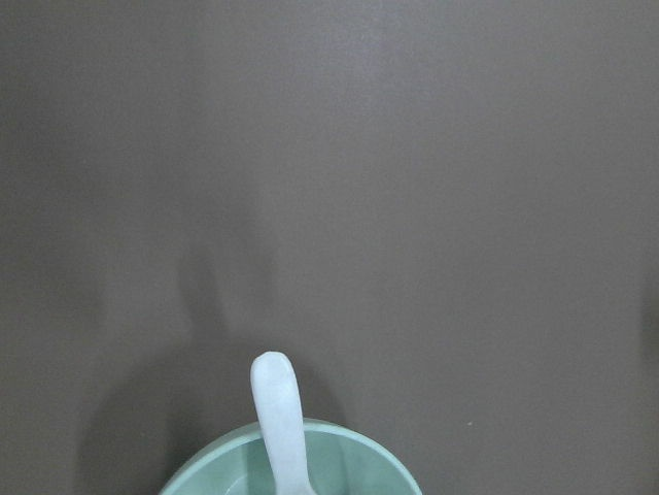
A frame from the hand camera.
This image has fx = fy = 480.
The camera's distance to the spot at pixel (212,186) comes out to 24.2 cm.
Taking depth into account, the spot at pixel (174,302) and the spot at pixel (62,212) are 6.6 cm apart.
The spot at pixel (657,419) and the spot at pixel (38,418) sit about 38.0 cm from each other.
Of the spot at pixel (51,54) and the spot at pixel (382,171), the one farther from the camera is the spot at pixel (382,171).
From the camera, the spot at pixel (657,419) is more distant than the spot at pixel (38,418) by 11.1 cm.
